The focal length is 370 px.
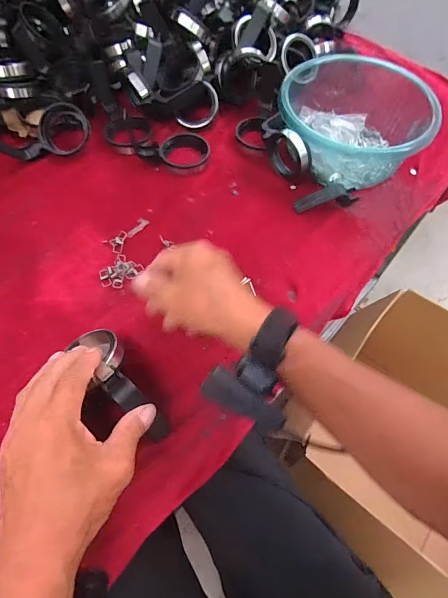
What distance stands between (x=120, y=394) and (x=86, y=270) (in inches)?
7.63

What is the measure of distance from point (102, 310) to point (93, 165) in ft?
0.796

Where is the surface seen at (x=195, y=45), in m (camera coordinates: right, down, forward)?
(-0.046, -0.407, 0.589)

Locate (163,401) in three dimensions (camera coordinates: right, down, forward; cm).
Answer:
(-6.3, 10.5, 37.6)

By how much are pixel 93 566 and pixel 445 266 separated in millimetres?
1491

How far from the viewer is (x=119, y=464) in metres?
0.291

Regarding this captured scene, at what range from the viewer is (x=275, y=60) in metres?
0.587

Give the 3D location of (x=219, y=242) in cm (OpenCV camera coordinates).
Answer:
(-0.7, -7.6, 48.8)

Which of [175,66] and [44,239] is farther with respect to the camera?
[175,66]

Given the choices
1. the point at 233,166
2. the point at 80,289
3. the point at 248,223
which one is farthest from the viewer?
the point at 233,166

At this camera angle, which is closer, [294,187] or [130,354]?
[130,354]

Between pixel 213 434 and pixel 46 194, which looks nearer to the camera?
pixel 213 434

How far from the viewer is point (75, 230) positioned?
48.8cm

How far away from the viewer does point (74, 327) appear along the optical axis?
422 millimetres

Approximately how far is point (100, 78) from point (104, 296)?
14.29 inches

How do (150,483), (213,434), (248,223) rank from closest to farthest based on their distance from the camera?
(150,483) < (213,434) < (248,223)

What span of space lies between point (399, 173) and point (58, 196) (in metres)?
0.512

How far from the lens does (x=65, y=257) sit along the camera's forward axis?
468 mm

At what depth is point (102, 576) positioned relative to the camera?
0.302 metres

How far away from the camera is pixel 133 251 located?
1.546ft

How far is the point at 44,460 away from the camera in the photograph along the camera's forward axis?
10.51 inches

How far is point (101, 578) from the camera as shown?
302 millimetres

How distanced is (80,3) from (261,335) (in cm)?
59.9
